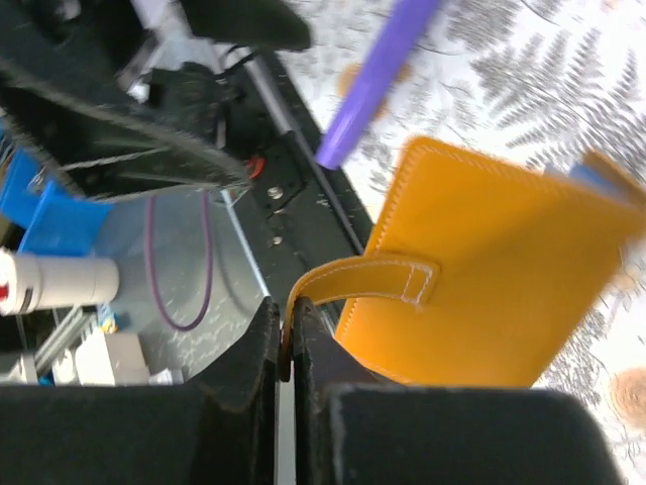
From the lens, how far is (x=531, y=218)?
152 mm

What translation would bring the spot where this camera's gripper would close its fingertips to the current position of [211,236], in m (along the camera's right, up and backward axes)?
(-0.136, 0.027, -0.421)

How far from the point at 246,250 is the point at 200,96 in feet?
0.633

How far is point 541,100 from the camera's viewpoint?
1.150ft

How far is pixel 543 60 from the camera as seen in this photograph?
351mm

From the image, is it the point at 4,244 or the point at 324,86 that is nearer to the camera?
the point at 324,86

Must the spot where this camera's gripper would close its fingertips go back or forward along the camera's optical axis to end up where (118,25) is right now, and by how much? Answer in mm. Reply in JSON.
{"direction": "forward", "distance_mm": 68}

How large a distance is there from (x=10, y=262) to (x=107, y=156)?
0.547 m

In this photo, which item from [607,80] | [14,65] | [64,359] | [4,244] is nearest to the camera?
[14,65]

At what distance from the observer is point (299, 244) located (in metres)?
0.482

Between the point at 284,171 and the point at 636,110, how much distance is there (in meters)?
0.315

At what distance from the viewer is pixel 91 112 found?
0.149 metres

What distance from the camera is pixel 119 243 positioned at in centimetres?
71.3

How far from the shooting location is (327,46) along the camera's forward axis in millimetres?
475

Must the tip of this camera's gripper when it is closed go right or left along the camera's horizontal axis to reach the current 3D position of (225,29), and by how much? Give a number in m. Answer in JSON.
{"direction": "left", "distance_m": 0.042}

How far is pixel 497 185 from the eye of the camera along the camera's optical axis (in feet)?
0.486

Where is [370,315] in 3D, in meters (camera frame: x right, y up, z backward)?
(0.019, -0.030, -0.182)

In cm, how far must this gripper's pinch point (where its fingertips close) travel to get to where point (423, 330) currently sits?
6.2

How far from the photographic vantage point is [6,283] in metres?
0.587

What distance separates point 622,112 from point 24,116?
363 millimetres

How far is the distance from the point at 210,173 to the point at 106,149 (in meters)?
0.044

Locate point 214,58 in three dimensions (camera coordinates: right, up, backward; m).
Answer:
(-0.146, 0.247, -0.576)

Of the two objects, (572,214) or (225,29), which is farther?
(225,29)

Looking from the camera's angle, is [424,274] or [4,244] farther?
[4,244]

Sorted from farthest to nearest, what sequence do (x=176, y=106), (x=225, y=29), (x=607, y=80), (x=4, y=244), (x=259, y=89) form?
(x=4, y=244), (x=259, y=89), (x=176, y=106), (x=607, y=80), (x=225, y=29)

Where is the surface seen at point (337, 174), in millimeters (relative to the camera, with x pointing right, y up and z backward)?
(15, 72, -463)
